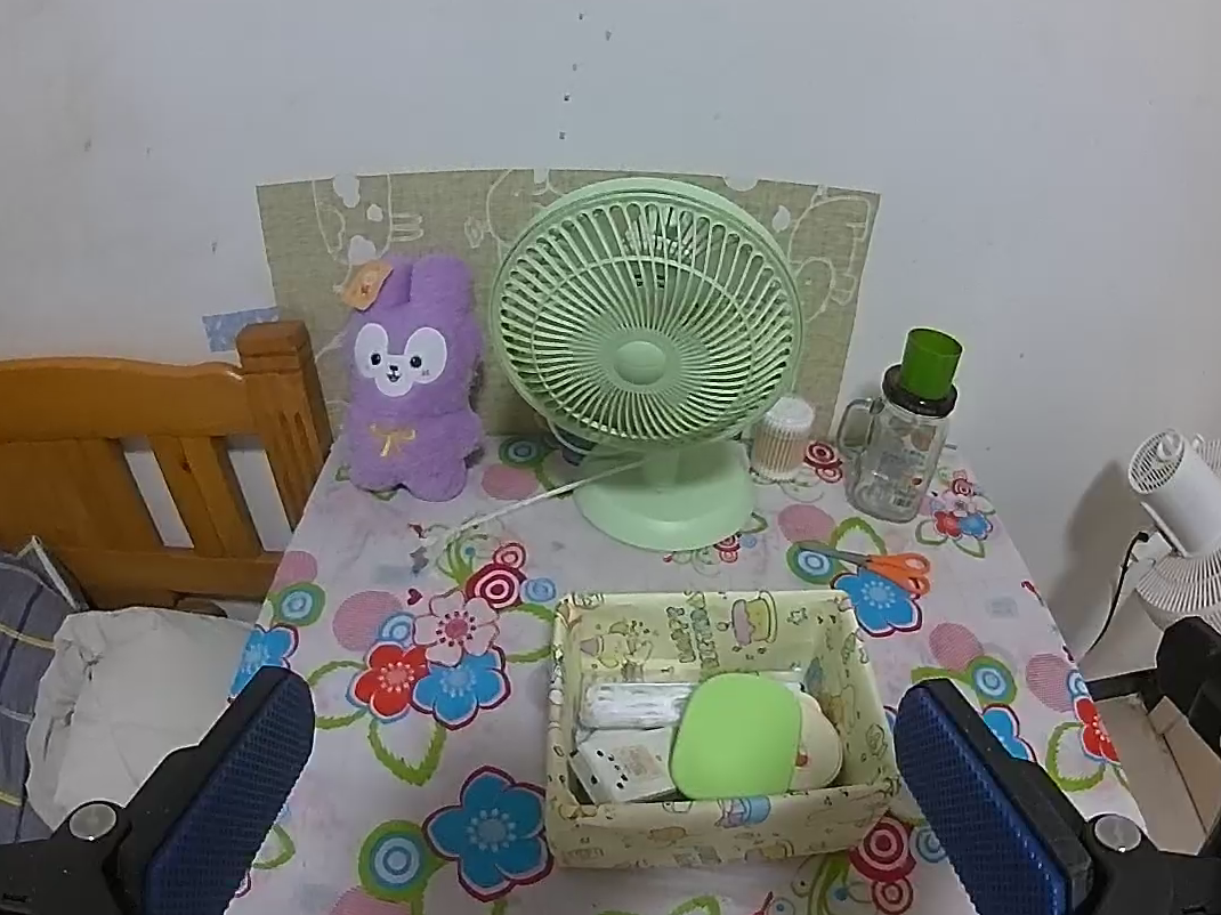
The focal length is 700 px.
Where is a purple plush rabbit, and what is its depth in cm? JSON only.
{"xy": [417, 341], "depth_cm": 60.8}
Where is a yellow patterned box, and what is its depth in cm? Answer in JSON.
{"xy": [638, 634], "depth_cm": 46.2}
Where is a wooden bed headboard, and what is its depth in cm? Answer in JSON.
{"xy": [30, 439], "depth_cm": 69.1}
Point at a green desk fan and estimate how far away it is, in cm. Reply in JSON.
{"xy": [645, 310], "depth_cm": 43.5}
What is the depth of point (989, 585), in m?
0.584
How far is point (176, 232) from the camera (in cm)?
59.2
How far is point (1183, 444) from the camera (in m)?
0.615
